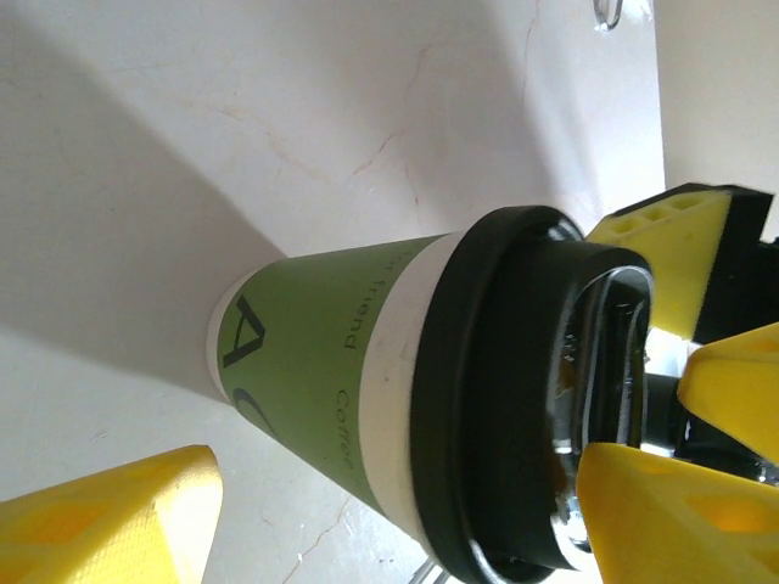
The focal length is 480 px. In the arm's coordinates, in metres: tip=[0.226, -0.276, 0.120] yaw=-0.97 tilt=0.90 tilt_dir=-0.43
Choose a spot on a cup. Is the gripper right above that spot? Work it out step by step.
Cup: at (330, 377)
Where the gripper would land: (398, 469)
Gap right in the image ≈ 0.001 m
Gap up in the image ≈ 0.015 m
Image right, in the arm's axes = (cos(yaw), sin(yaw)) = (cos(-0.97), sin(-0.97)) = (0.565, -0.825)
Image up, in the arm's axes = (-sin(yaw), cos(yaw)) = (0.825, 0.565)
Move = gap right × image right + gap up × image up = 0.001 × (0.565, -0.825) + 0.015 × (0.825, 0.565) = (0.013, 0.008) m
Target = tip + move = (0.226, -0.276) + (0.013, 0.008) = (0.239, -0.268) m
Length of the move = √(0.013² + 0.008²) = 0.015 m
Lined up (within 0.02 m)? 0.015 < 0.02, so yes
